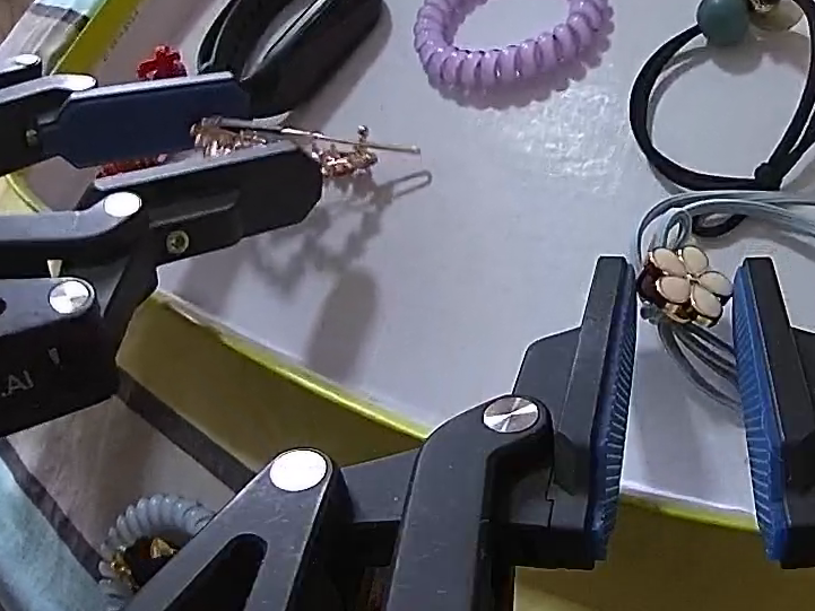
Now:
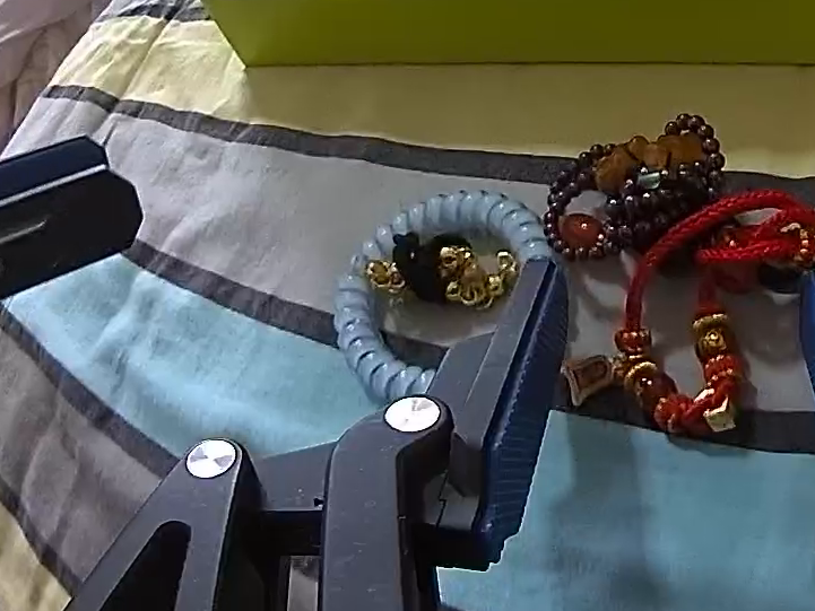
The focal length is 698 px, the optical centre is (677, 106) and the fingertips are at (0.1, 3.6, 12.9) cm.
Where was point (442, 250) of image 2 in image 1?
[152, 545]
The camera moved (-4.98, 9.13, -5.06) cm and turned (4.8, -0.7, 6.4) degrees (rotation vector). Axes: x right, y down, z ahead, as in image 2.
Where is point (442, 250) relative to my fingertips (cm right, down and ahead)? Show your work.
Match in image 1: (152, 545)
Lens distortion: too large to triangulate
Depth ~ 13.6 cm
Right of the camera ~ -4.8 cm
Down from the camera ~ 3.0 cm
Offset = (right, down, depth) - fingertips = (-4.8, 3.0, 13.6) - (0.1, 3.6, 12.9) = (-4.9, -0.6, 0.7) cm
Between the fingers? maybe
